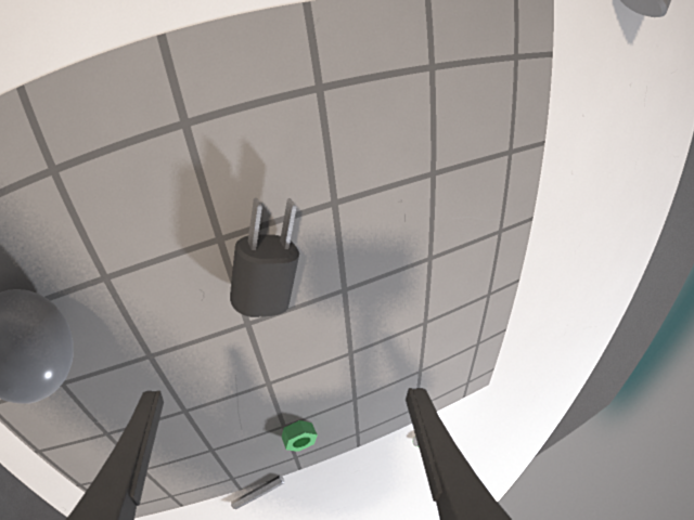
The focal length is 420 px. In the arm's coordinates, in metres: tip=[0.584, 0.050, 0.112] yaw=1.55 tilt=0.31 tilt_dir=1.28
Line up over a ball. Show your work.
Ball: at (20, 346)
Where the gripper would land: (237, 276)
Error right in the picture ~ -0.080 m
Error up in the picture ~ 0.004 m
Picture right, in the arm's axes = (cos(yaw), sin(yaw)) = (cos(1.55), sin(1.55)) = (0.021, 1.000)
Picture up, in the arm's axes = (-sin(yaw), cos(yaw)) = (-1.000, 0.021)
Move = error right * picture right + error up * picture up = -0.080 * (0.021, 1.000) + 0.004 * (-1.000, 0.021) = (-0.006, -0.080) m
Goal = tip + move = (0.584, 0.050) + (-0.006, -0.080) = (0.578, -0.030) m
Distance to move = sqrt((-0.006)**2 + (-0.080)**2) = 0.080 m
Lined up to begin with (within 0.02 m)? 0.080 >= 0.02, so no
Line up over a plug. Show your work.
Plug: at (265, 268)
Where the gripper would land: (237, 276)
Error right in the picture ~ 0.009 m
Error up in the picture ~ 0.006 m
Picture right, in the arm's axes = (cos(yaw), sin(yaw)) = (cos(1.55), sin(1.55)) = (0.021, 1.000)
Picture up, in the arm's axes = (-sin(yaw), cos(yaw)) = (-1.000, 0.021)
Move = error right * picture right + error up * picture up = 0.009 * (0.021, 1.000) + 0.006 * (-1.000, 0.021) = (-0.006, 0.009) m
Goal = tip + move = (0.584, 0.050) + (-0.006, 0.009) = (0.578, 0.059) m
Distance to move = sqrt((-0.006)**2 + 0.009**2) = 0.011 m
Lined up to begin with (within 0.02 m)? 0.011 < 0.02, so yes
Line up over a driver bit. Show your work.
Driver bit: at (257, 492)
Where the gripper would land: (237, 276)
Error right in the picture ~ -0.002 m
Error up in the picture ~ -0.214 m
Picture right, in the arm's axes = (cos(yaw), sin(yaw)) = (cos(1.55), sin(1.55)) = (0.021, 1.000)
Picture up, in the arm's axes = (-sin(yaw), cos(yaw)) = (-1.000, 0.021)
Move = error right * picture right + error up * picture up = -0.002 * (0.021, 1.000) + (-0.214) * (-1.000, 0.021) = (0.214, -0.006) m
Goal = tip + move = (0.584, 0.050) + (0.214, -0.006) = (0.798, 0.044) m
Distance to move = sqrt(0.214**2 + (-0.006)**2) = 0.214 m
Lined up to begin with (within 0.02 m)? 0.214 >= 0.02, so no
